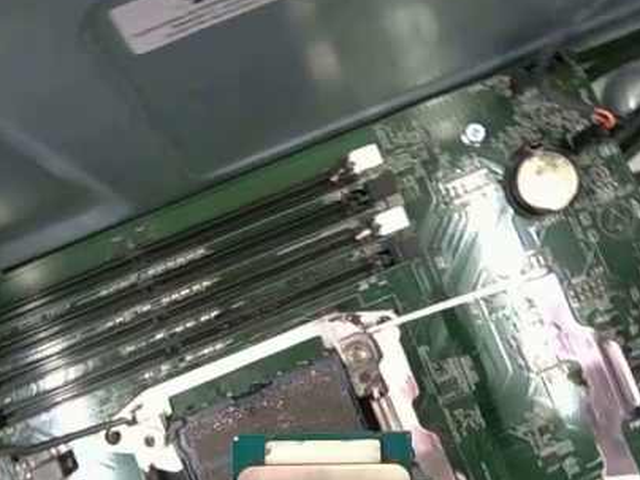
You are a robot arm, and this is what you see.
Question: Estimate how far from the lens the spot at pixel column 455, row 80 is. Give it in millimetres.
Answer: 210 mm.

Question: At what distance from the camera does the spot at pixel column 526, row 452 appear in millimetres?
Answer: 202 mm.

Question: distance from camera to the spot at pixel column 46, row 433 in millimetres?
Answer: 194 mm.

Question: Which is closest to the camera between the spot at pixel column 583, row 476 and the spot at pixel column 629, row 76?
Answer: The spot at pixel column 583, row 476.

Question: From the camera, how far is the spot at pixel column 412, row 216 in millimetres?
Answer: 209 mm.

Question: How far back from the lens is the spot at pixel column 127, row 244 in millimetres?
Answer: 201 mm.

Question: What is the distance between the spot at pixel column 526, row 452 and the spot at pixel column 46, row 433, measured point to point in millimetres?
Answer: 154 mm.

